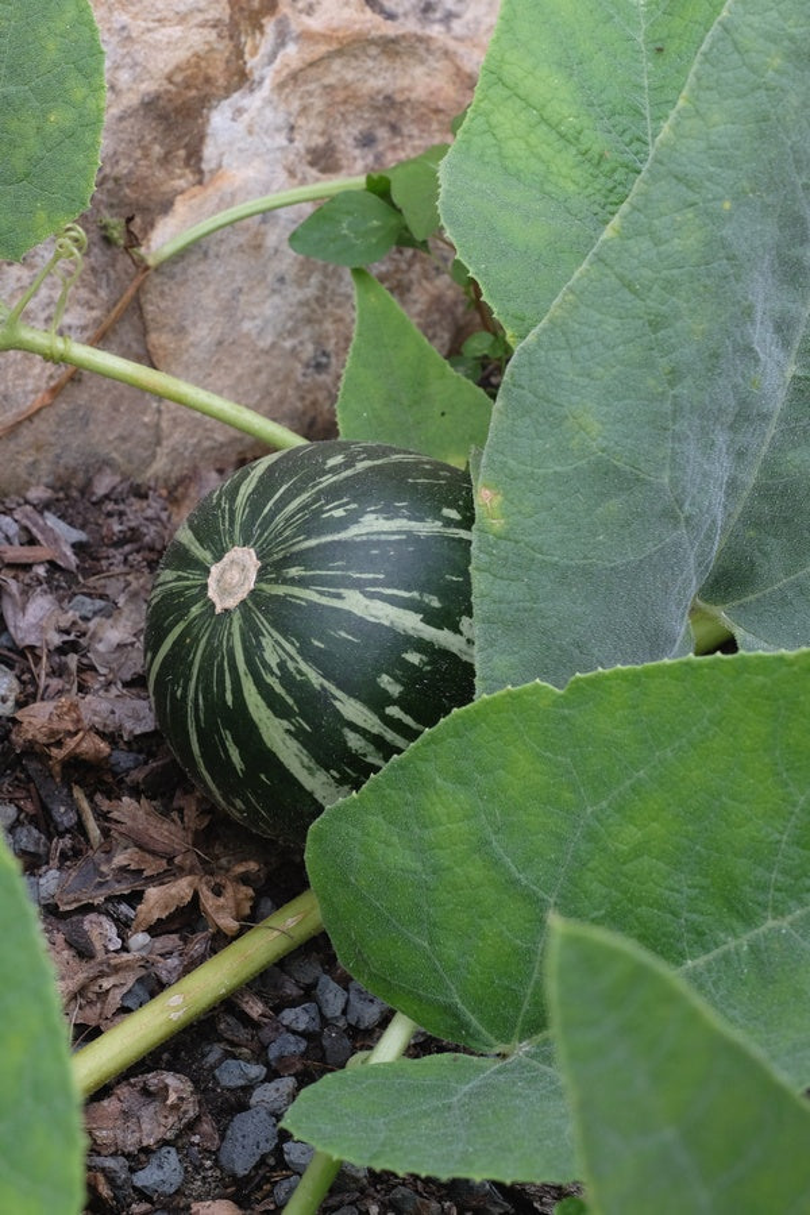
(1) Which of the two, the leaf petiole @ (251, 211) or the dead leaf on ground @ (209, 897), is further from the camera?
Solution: the leaf petiole
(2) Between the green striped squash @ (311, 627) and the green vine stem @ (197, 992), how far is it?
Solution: approximately 16.0 cm
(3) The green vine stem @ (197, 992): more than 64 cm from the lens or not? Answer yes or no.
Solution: yes
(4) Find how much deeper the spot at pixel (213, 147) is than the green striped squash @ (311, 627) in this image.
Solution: approximately 21.6 cm
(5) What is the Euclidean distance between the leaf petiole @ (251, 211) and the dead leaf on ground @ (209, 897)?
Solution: approximately 36.9 cm
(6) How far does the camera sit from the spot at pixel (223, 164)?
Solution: approximately 109.3 cm
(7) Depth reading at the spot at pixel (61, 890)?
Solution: approximately 91.1 cm
